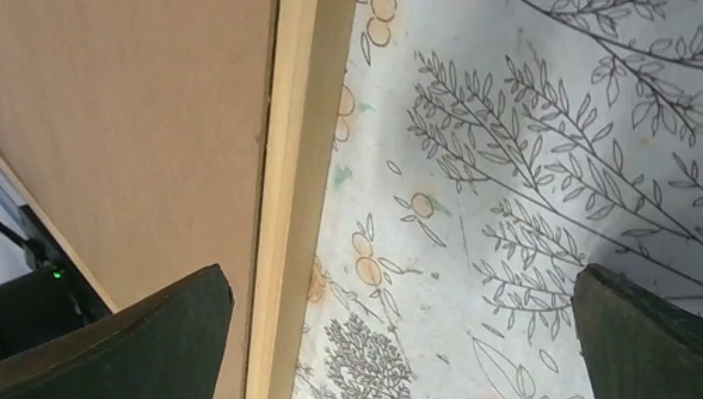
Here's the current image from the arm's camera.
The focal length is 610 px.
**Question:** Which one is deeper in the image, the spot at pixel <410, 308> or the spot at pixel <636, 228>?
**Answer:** The spot at pixel <410, 308>.

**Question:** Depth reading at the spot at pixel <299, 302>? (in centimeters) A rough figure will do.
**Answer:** Around 25 cm.

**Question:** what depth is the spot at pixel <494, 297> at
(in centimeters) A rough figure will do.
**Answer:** Around 17 cm.

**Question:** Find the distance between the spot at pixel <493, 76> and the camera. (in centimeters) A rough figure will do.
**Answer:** Around 15 cm.

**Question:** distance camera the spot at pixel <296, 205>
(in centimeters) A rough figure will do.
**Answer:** Around 21 cm.

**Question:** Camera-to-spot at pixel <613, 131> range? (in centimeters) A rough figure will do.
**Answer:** Around 13 cm.

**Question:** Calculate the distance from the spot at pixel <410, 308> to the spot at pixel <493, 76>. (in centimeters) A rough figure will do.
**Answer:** Around 9 cm.

